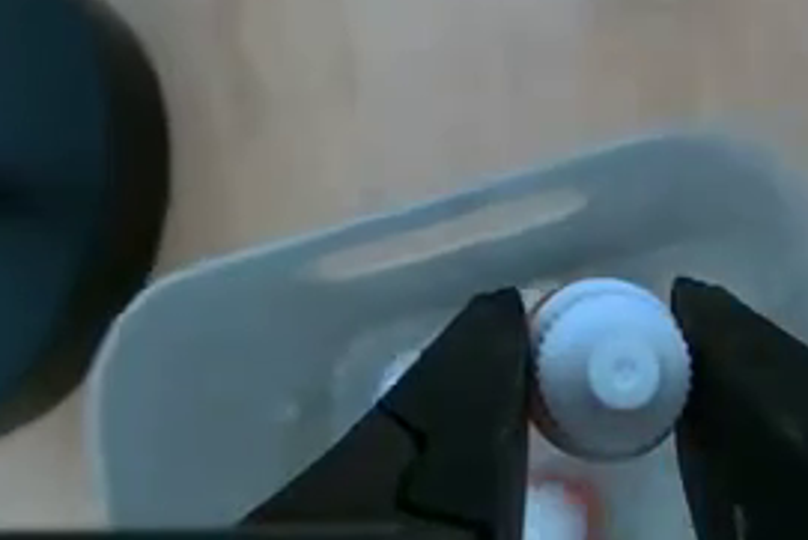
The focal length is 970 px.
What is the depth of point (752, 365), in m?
0.084
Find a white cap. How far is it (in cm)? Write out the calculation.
Pixel: (606, 341)
Edges: (608, 281), (615, 457)
Span in pixels = sqrt((615 - 608)^2 + (457 - 281)^2) = 176 px
Actual span ≈ 1.6 cm
Distance from the camera = focal length * actual span / span in pixels = 970 * 1.6 / 176 = 8.8 cm
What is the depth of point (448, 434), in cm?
7.1
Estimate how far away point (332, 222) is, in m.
0.261
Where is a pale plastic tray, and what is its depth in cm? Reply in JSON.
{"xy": [248, 347], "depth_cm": 21.1}
